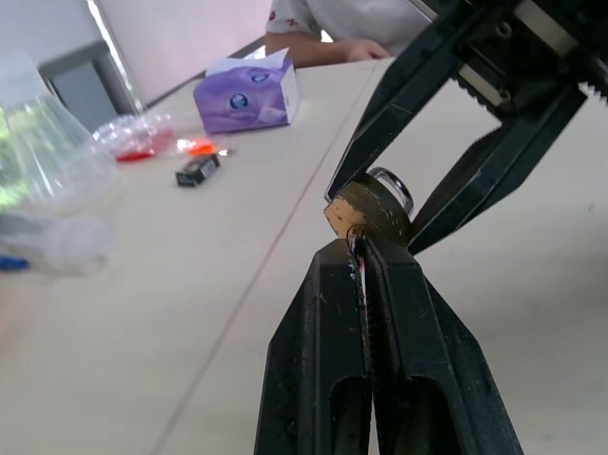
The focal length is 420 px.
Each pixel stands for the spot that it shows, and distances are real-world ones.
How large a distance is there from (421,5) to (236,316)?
21.4 centimetres

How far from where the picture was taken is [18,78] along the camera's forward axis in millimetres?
409

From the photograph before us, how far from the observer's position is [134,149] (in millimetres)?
528

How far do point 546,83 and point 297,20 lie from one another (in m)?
0.853

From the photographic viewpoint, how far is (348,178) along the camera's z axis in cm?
11.6

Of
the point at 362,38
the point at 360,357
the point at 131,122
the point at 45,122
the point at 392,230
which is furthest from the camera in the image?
the point at 362,38

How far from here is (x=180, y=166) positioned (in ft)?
1.606

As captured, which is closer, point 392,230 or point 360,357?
point 360,357

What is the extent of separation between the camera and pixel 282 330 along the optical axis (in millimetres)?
70

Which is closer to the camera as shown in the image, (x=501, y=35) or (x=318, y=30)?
(x=501, y=35)

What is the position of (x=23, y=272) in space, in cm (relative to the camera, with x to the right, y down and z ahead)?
(-24.9, 4.0, 37.5)

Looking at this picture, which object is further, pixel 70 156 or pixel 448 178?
pixel 70 156

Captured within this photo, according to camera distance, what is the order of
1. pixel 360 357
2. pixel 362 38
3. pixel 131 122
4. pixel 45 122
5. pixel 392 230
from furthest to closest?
pixel 362 38
pixel 131 122
pixel 45 122
pixel 392 230
pixel 360 357

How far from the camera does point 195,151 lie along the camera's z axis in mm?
503

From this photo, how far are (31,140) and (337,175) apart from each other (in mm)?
431

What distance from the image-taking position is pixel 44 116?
1.416ft

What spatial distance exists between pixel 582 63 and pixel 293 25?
2.827 feet

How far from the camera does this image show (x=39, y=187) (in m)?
0.439

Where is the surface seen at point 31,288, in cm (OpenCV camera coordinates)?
(-22.9, 5.2, 35.5)

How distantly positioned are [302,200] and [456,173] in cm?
24.6

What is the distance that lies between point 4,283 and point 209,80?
30.8 centimetres

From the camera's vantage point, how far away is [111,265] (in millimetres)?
357

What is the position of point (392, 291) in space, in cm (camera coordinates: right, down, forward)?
(1.5, 1.1, 7.0)
